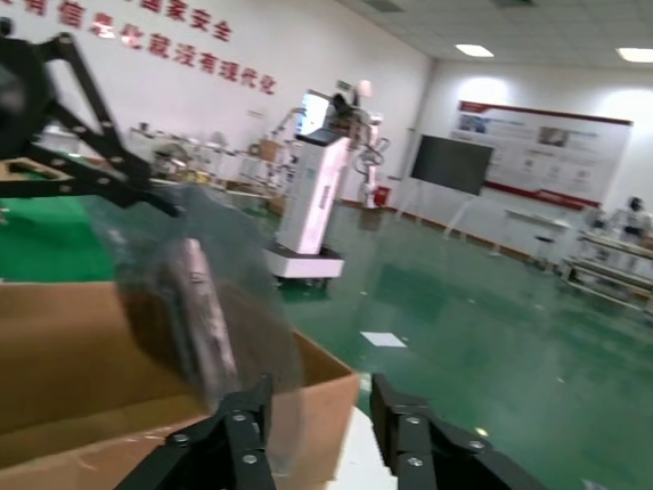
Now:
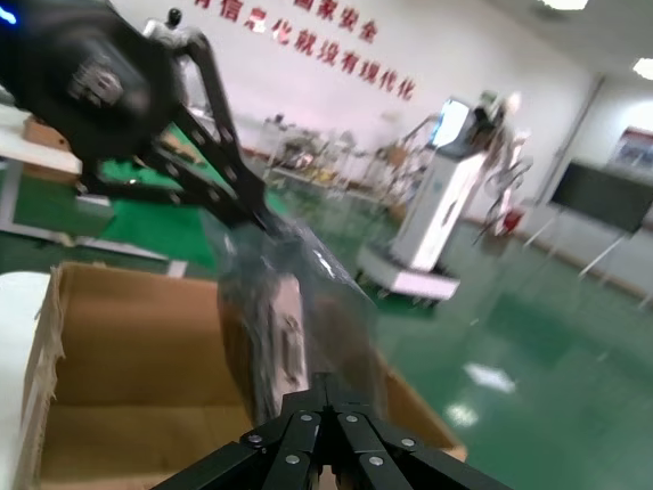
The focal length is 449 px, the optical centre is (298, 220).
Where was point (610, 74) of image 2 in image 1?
[442, 56]
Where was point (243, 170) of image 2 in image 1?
[127, 154]
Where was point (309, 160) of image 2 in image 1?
[182, 165]
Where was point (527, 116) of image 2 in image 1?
[378, 100]
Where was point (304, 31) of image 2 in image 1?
[156, 34]
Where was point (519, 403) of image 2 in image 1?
[412, 356]
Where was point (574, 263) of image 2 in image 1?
[438, 226]
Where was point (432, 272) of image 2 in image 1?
[319, 254]
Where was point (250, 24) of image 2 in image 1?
[95, 30]
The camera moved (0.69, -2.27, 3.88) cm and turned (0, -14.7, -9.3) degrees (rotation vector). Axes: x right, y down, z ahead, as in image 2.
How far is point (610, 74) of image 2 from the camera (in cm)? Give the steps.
Same point in image 1: (442, 56)
Lens distortion: small
Corrected for the turn = (442, 56) rotated by (0, 14.7, 9.3) degrees = (613, 73)
Parallax in x = 613 - 610 = 3 px, too small to triangulate
Depth by eye ≈ 662.2 cm
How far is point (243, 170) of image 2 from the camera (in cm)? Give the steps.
Same point in image 1: (127, 154)
Lens distortion: small
Corrected for the turn = (127, 154) rotated by (0, 14.7, 9.3) degrees = (261, 142)
Parallax in y = 142 - 170 = -28 px
Pixels from centre = 142 - 220 = -78 px
Depth = (focal length × move down - pixels from centre × move ahead) / parallax = (449 × (-2.27) - (-78) × 3.88) / (-28) = (-1019.23 - (-302.64)) / (-28) = -716.59 / (-28) = 25.6 cm
